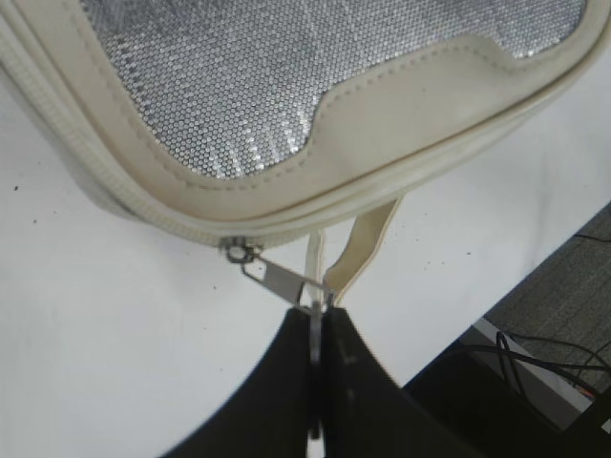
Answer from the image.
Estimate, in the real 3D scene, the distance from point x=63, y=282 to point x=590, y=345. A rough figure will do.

Close to 1459 millimetres.

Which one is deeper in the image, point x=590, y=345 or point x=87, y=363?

I think point x=590, y=345.

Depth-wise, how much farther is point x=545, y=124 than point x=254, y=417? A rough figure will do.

The gap is 240 millimetres.

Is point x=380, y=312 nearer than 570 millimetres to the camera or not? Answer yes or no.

yes

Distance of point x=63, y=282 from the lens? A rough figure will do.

The camera is 243 millimetres from point x=63, y=282.

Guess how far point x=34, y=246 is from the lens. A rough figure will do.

Somewhere near 241 millimetres.

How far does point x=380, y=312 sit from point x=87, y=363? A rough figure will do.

Straight line: 162 millimetres.

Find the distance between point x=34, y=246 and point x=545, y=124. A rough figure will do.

That's roughly 313 millimetres.

